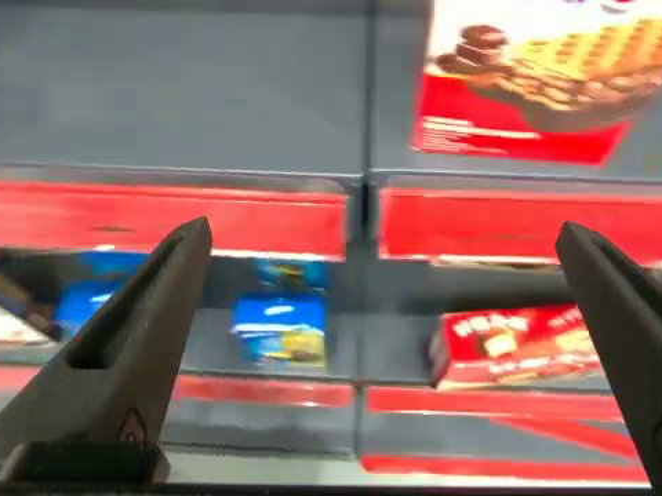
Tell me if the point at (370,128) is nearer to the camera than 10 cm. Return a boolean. False
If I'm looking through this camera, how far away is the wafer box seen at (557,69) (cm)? Roughly 17.5 cm
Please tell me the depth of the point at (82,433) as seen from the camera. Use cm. Roughly 6.7 cm
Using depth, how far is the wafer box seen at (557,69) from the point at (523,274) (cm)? Roughly 47.0 cm
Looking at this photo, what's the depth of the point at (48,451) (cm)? Roughly 6.2 cm
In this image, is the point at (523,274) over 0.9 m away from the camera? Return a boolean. False
